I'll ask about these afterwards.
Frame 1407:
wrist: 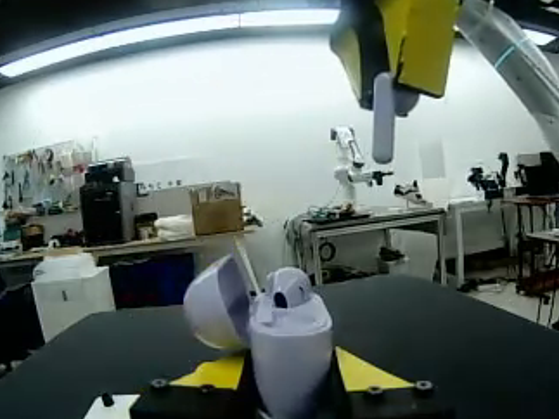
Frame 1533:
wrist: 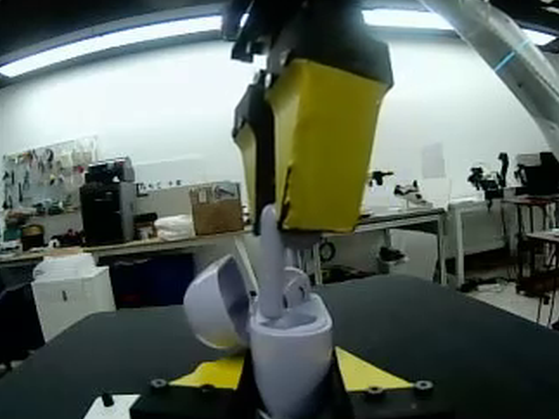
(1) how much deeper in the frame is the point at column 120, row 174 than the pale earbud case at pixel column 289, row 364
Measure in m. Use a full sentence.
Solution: Along the optical axis, the point at column 120, row 174 lies beyond the pale earbud case at pixel column 289, row 364 by 2.56 m.
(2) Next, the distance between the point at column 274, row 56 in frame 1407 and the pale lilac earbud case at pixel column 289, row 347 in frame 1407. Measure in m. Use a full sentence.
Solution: From the point at column 274, row 56 in frame 1407 to the pale lilac earbud case at pixel column 289, row 347 in frame 1407 it is 3.37 m.
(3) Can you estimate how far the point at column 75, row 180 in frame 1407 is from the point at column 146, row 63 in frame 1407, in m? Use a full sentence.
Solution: The point at column 146, row 63 in frame 1407 and the point at column 75, row 180 in frame 1407 sit about 1.27 m from each other.
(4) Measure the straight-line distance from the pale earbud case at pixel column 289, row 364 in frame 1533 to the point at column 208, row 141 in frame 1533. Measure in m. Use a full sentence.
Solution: A straight line from the pale earbud case at pixel column 289, row 364 in frame 1533 to the point at column 208, row 141 in frame 1533 would be 3.11 m long.
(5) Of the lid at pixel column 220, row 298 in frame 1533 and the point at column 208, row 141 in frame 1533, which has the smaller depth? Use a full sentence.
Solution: Of the two, the lid at pixel column 220, row 298 in frame 1533 and the point at column 208, row 141 in frame 1533, the one nearest the camera is the lid at pixel column 220, row 298 in frame 1533.
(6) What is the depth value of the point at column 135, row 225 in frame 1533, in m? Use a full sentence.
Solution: From where the picture was taken, the point at column 135, row 225 in frame 1533 is about 2.79 m away.
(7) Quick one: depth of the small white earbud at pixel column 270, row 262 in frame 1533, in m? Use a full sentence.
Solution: The estimated depth of the small white earbud at pixel column 270, row 262 in frame 1533 from the camera is 0.10 m.
